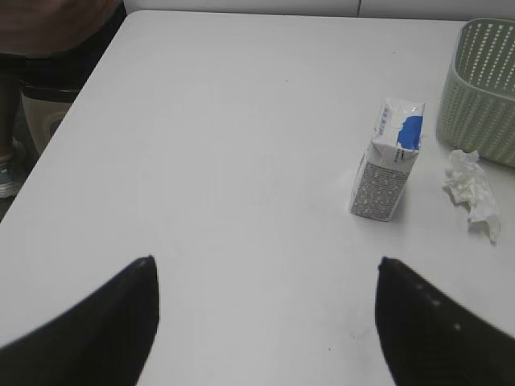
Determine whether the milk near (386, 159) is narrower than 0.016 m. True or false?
False.
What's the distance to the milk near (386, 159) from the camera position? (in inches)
~13.2 in.
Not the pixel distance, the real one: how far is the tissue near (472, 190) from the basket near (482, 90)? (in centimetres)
~9.9 cm.
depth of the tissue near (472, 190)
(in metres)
~0.401 m.
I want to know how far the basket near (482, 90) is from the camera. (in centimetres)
~38.4 cm.
